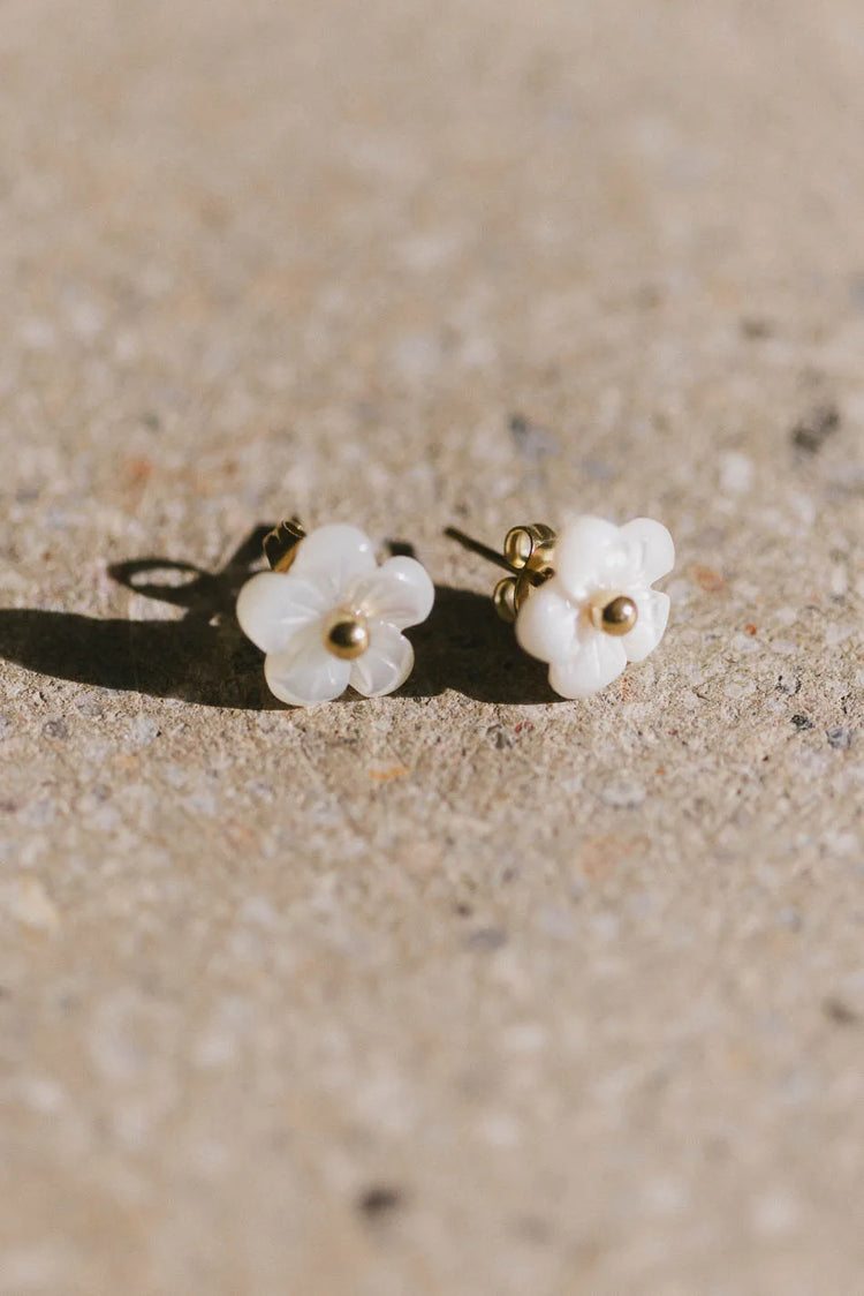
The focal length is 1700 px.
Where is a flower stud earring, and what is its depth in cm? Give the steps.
Position in the image: (584, 596)
Opposite edges: (449, 534), (667, 619)
Size in pixels = √((667 − 449)² + (619 − 534)²) = 234 px
Physical size ≈ 1.2 cm
Depth = focal length × physical size ÷ size in pixels = 1700 × 1.2 ÷ 234 = 8.7 cm
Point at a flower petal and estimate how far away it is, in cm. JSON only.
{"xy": [278, 608], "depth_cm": 8.7}
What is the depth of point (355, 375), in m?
0.108
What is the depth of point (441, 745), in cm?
9.0
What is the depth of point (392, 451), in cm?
10.4
